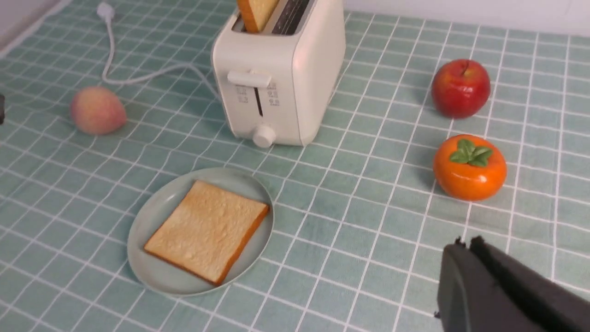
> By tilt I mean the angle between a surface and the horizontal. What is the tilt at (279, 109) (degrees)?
89
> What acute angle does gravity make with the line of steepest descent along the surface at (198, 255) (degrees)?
88
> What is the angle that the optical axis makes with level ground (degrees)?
48
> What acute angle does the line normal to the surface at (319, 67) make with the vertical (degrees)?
89
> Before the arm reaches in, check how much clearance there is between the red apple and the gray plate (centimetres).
27.0
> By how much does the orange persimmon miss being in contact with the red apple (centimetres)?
8.0
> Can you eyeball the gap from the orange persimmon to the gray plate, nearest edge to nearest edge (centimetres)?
20.5
